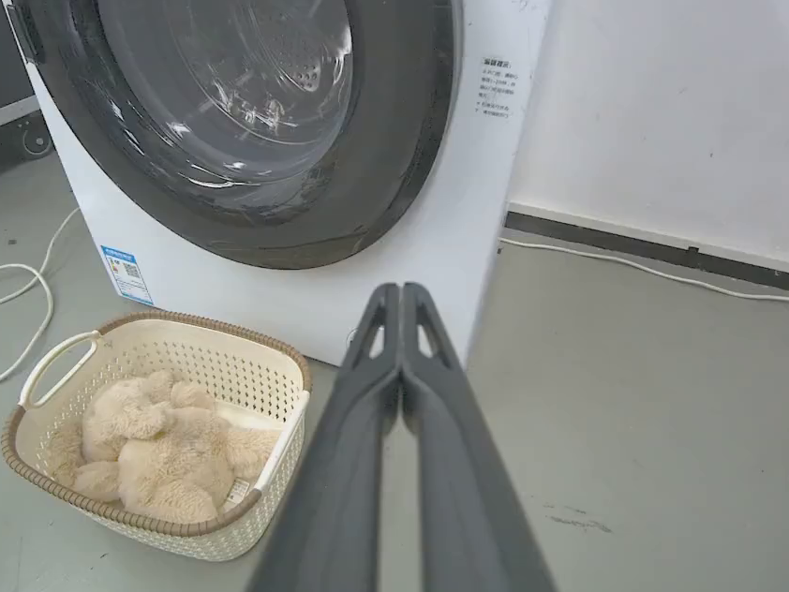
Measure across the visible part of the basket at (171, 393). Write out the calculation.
Actual size ≈ 25.3 cm
Endpoints: (115, 530), (202, 319)
Size in pixels = √((202 − 115)² + (530 − 319)²) = 228 px
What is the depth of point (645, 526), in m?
0.573
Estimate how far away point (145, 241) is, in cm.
67.7
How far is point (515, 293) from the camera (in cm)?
91.1
